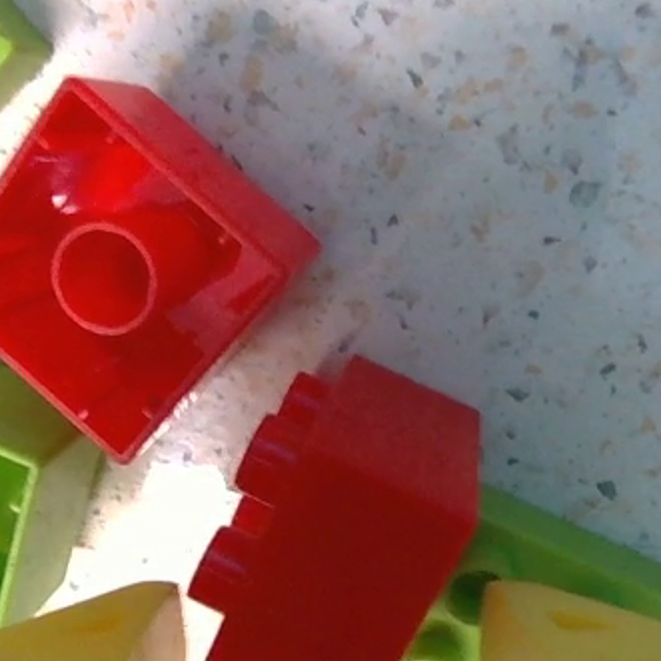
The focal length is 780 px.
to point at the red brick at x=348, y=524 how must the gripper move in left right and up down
right 0.1 cm, up 1.9 cm
